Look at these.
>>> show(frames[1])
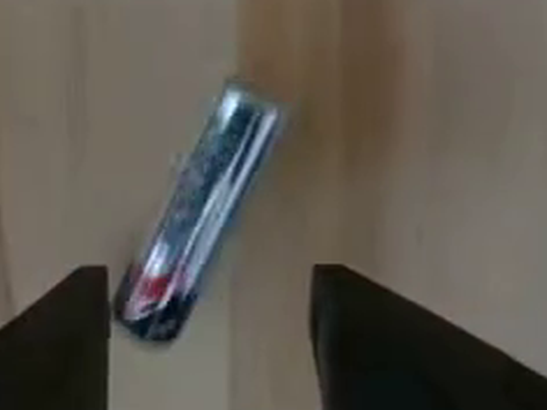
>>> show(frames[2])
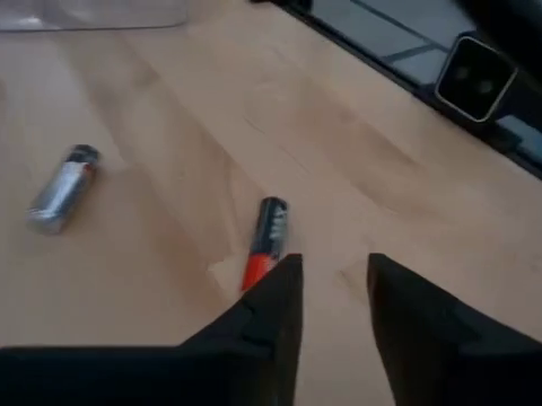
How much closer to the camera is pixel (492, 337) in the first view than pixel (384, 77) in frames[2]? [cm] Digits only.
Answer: 12.6
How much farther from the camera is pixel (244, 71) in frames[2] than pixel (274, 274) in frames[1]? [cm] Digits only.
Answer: 12.9
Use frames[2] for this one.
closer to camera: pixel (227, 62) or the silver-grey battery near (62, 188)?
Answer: silver-grey battery near (62, 188)
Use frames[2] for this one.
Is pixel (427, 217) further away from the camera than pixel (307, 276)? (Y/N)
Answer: Y.
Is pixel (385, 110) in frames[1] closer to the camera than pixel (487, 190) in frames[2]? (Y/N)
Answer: Y.
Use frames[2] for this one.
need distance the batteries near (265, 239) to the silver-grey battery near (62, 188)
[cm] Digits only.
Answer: 10.0
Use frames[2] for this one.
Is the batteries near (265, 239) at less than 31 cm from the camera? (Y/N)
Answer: Y.
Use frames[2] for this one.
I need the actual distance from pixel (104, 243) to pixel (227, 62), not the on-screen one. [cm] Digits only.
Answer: 17.1
